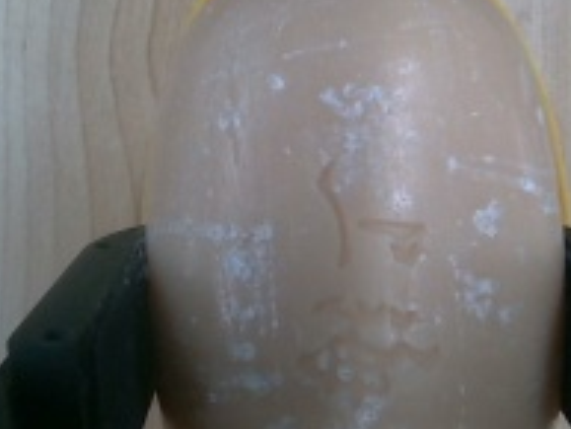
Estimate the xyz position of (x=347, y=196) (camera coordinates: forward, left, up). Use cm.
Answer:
(7.3, -0.7, 0.2)

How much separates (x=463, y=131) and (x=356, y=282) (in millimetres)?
22

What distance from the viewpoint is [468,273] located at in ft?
0.244

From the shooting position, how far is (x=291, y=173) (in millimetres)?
75

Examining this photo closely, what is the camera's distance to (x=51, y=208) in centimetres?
16.7

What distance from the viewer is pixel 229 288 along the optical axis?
7.6 centimetres

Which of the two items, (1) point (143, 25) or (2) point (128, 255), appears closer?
(2) point (128, 255)

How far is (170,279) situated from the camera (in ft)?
0.268

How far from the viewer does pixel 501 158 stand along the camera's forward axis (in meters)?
0.078

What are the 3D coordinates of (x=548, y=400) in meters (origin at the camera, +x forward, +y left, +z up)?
(0.083, -0.035, -0.024)

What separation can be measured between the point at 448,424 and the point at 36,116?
13.5 centimetres

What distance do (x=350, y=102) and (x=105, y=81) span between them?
11.1cm

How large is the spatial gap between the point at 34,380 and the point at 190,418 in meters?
0.022

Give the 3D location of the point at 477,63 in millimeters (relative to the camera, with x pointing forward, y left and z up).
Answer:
(79, -24, 19)

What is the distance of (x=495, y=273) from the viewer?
0.248ft

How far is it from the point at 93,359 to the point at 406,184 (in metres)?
0.039

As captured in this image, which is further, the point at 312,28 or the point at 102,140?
the point at 102,140

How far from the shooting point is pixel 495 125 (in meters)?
0.078

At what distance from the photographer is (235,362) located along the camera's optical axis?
0.248 ft

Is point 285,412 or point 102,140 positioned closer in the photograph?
point 285,412
